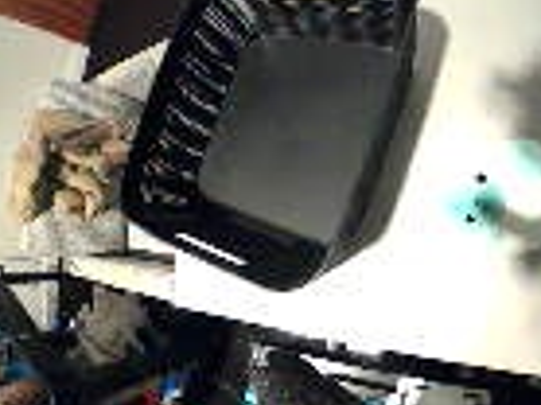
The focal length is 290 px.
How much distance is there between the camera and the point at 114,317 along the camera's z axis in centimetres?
102.9

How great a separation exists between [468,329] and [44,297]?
9.199ft

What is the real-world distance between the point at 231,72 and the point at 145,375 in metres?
0.840

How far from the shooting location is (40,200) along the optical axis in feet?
2.501

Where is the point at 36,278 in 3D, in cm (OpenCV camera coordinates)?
(-106.2, 28.5, 105.4)

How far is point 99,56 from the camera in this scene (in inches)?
88.93

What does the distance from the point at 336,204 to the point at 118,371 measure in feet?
2.433

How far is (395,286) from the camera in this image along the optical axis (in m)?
0.333

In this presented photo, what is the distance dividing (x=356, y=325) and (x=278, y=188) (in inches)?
8.23

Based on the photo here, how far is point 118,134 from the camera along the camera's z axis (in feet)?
3.155

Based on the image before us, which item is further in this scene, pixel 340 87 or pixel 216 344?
pixel 216 344

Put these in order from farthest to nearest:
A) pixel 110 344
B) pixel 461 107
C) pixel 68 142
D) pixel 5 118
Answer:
pixel 5 118, pixel 110 344, pixel 68 142, pixel 461 107

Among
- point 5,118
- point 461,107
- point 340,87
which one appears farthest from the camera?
point 5,118

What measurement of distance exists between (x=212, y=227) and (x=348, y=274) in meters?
0.198

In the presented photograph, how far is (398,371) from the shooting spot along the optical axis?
1.116 feet

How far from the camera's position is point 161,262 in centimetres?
92.2

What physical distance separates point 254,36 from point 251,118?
153mm

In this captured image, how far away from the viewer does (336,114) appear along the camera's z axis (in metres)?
0.401

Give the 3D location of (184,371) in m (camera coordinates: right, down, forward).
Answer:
(-0.318, 0.627, 0.943)

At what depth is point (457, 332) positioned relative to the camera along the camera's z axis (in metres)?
0.290

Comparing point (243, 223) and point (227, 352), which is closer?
point (243, 223)

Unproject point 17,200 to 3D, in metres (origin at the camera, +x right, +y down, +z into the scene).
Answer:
(-0.767, -0.058, 0.721)

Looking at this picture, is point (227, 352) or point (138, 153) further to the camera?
point (227, 352)
